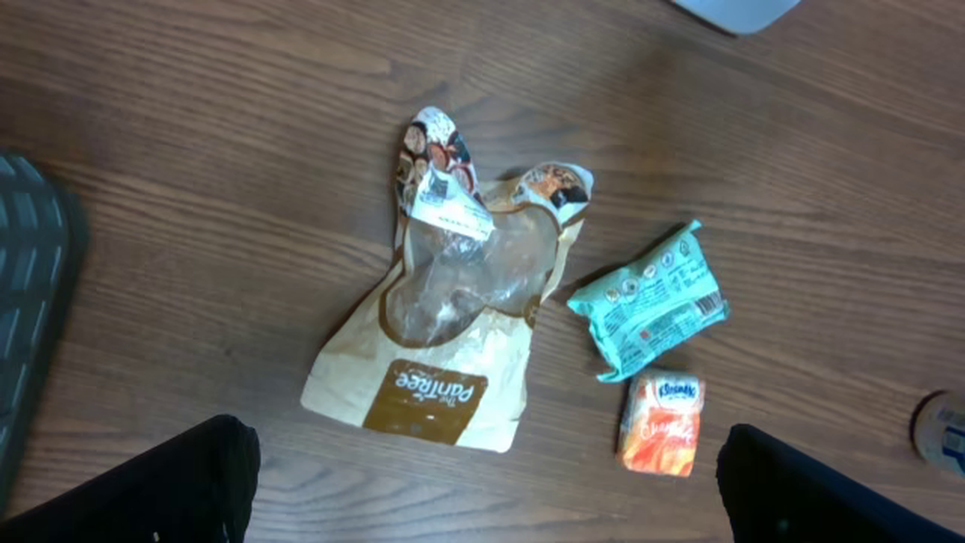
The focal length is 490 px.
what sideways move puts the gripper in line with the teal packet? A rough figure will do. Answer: Right: 5 in.
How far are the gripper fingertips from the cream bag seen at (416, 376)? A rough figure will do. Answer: 9 in.
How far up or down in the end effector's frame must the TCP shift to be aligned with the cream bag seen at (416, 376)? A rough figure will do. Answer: Down: 5 in.
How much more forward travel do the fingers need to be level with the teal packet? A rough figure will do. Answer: 9 in.
